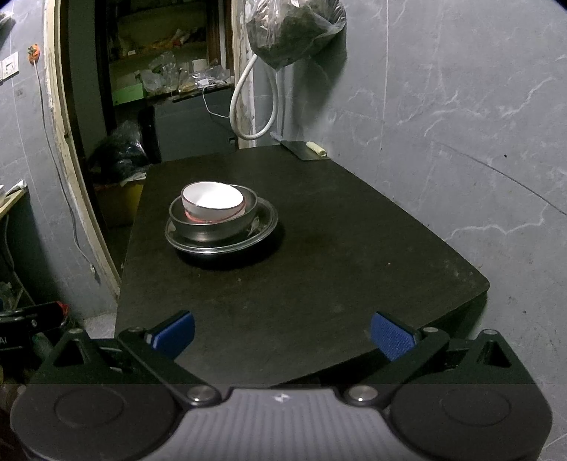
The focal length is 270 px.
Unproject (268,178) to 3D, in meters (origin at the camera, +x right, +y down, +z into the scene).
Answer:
(-0.033, -0.116, 0.605)

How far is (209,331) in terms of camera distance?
265 millimetres

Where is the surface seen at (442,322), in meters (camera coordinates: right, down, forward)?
(0.188, 0.107, 0.274)

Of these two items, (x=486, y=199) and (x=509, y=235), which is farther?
(x=486, y=199)

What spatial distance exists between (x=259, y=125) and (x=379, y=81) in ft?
2.116

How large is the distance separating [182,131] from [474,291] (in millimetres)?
1375

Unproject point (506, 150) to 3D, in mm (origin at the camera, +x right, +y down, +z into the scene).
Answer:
(287, -108, 258)

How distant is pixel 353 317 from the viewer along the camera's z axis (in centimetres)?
27.7

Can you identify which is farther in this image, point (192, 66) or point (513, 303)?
point (192, 66)

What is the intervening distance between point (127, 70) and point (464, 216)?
92.51 inches

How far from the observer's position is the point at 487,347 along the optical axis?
6.9 cm

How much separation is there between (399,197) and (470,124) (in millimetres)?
217

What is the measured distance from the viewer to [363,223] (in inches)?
17.24

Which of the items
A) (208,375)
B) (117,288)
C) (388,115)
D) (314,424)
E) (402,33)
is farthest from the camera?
(117,288)

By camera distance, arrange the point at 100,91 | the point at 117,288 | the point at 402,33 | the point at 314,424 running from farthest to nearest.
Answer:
the point at 100,91 → the point at 117,288 → the point at 402,33 → the point at 314,424

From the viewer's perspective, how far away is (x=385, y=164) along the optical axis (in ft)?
1.683

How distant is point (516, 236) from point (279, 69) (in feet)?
2.293

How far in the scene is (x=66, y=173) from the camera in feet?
2.669

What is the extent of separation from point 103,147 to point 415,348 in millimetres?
2160

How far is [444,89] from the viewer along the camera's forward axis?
32.8cm

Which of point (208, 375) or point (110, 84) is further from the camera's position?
point (110, 84)

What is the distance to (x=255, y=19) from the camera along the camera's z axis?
1.759ft

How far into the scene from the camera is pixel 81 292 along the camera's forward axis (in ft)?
3.506
